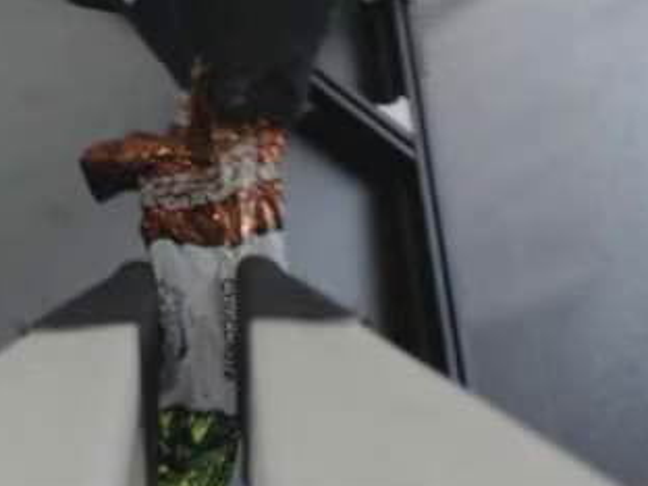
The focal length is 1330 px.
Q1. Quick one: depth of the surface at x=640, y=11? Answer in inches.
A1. Roughly 27.6 in.

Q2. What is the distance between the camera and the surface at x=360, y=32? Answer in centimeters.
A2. Roughly 81.8 cm.

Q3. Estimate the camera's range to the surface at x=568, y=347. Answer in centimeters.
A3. Roughly 63.2 cm.

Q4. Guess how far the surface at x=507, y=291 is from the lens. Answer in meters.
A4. Roughly 0.673 m.

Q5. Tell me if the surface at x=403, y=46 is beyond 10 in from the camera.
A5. Yes.

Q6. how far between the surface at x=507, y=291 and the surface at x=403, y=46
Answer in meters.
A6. Roughly 0.208 m.

